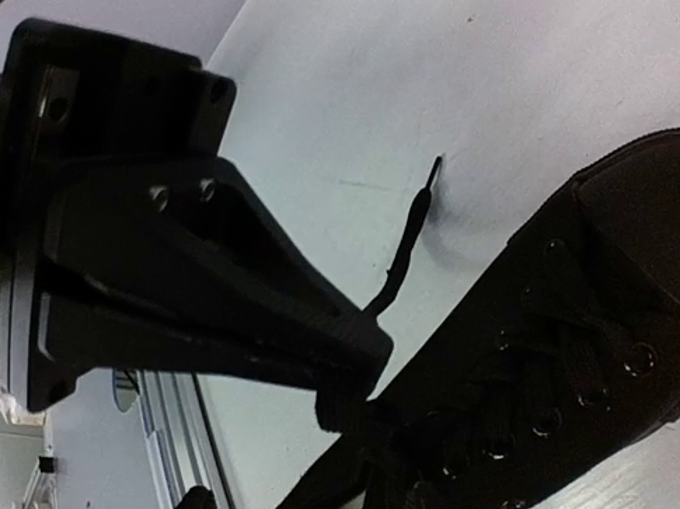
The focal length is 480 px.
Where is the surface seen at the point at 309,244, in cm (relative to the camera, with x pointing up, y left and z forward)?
(0.6, 2.0, 30.8)

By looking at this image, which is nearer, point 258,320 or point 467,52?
point 258,320

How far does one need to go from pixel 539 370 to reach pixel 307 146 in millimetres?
244

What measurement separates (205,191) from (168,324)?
4.0cm

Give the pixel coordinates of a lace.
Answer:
(404, 239)

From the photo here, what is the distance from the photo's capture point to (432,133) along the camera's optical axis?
0.25 m

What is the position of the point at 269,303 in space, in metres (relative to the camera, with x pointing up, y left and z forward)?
(-0.010, 0.014, 0.097)

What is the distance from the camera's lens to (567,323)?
5.29 inches

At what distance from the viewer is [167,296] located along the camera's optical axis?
0.09 m

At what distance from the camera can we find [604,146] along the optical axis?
0.18 meters

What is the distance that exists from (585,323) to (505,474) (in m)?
0.05

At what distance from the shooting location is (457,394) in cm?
15.4

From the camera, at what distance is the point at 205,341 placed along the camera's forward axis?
0.323 ft

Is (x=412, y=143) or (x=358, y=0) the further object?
(x=358, y=0)

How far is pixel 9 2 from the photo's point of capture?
1.327 ft

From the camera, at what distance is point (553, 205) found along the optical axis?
158mm

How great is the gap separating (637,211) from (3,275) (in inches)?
6.99

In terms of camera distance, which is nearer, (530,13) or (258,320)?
(258,320)
